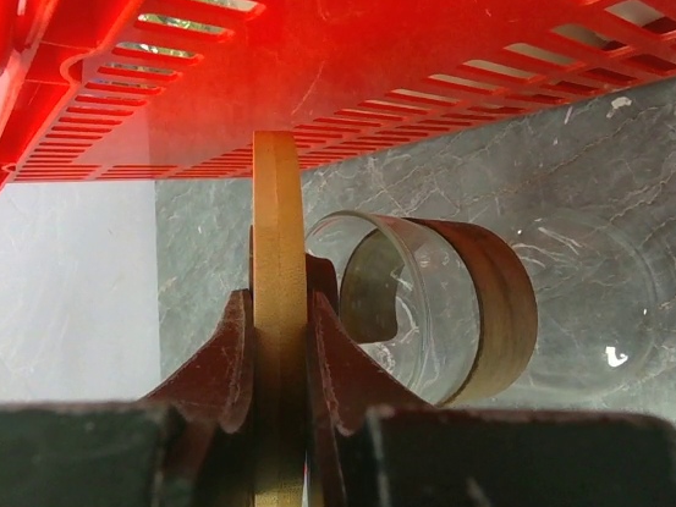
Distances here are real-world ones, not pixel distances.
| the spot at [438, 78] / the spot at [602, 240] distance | 11 cm |
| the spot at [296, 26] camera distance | 12 cm |
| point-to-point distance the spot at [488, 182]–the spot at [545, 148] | 4 cm |
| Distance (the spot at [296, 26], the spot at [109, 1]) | 5 cm |
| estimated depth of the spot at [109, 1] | 9 cm |
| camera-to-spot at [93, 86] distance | 14 cm |
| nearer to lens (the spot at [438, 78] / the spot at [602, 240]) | The spot at [438, 78] |
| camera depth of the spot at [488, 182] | 29 cm |
